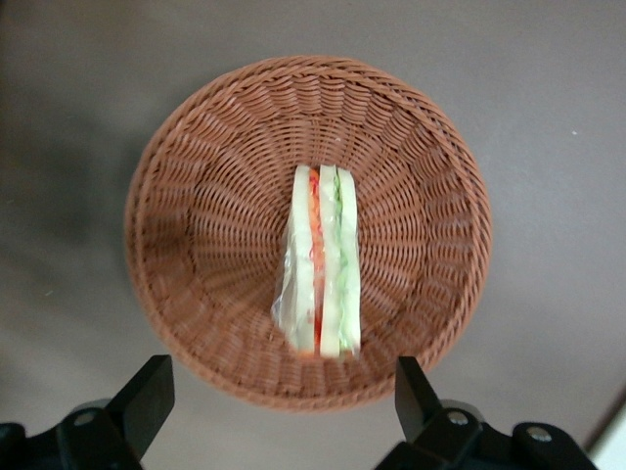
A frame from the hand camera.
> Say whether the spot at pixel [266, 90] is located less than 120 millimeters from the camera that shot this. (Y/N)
N
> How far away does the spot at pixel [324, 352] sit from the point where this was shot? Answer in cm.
approx. 24.8 centimeters
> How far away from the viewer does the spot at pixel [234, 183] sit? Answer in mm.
approx. 334 millimeters
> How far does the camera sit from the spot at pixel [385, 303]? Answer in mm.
approx. 355 millimeters
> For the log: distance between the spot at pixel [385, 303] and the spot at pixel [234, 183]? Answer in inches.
approx. 6.9 inches
